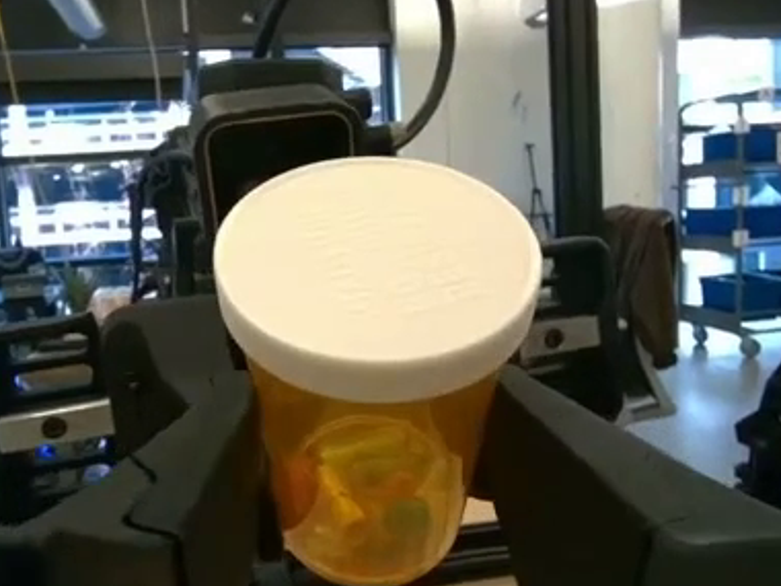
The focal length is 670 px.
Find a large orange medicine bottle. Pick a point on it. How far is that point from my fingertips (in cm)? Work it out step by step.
Where the fingertips would meet: pixel (366, 402), depth ≈ 11.0 cm
Large orange medicine bottle: pixel (377, 258), depth ≈ 8.4 cm
Forward = object depth − fingertip depth = 8.4 − 11.0 = -2.6 cm
Right of the fingertips ≈ -0.1 cm
Down from the fingertips ≈ -2.3 cm
Straight-line distance = √(forward² + right² + down²) = √((-2.6)² + (-0.1)² + (-2.3)²) = 3.5 cm
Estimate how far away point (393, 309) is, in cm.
7.8
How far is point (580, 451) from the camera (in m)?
0.075
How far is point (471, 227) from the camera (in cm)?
8.7
